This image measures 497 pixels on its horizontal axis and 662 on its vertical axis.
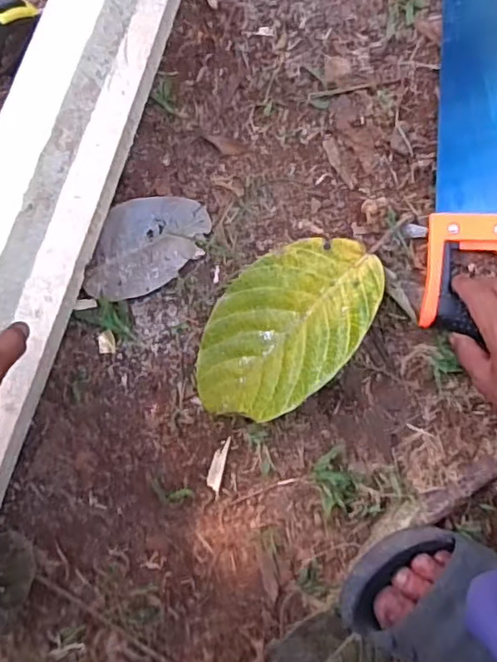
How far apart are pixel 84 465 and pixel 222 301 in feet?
0.650

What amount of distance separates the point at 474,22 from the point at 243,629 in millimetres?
584

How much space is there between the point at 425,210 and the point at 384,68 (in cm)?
14.0

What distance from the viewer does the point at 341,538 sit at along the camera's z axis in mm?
544

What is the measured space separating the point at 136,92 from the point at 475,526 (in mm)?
487

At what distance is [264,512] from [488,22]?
486 mm

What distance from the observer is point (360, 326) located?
19.41 inches

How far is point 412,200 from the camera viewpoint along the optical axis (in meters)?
0.525

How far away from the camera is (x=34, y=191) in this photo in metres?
0.418

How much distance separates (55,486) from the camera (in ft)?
1.840

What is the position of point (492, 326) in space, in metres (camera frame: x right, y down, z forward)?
(0.183, -0.007, 0.439)

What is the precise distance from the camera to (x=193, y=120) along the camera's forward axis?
54.0 cm

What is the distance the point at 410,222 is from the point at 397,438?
193 millimetres

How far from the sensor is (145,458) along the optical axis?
56.3cm

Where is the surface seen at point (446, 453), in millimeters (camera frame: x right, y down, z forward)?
(174, 102, 525)

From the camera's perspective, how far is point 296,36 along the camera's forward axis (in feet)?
1.749

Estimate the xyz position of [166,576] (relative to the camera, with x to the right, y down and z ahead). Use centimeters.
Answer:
(-7.2, 21.4, 55.8)

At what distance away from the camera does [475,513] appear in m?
0.540
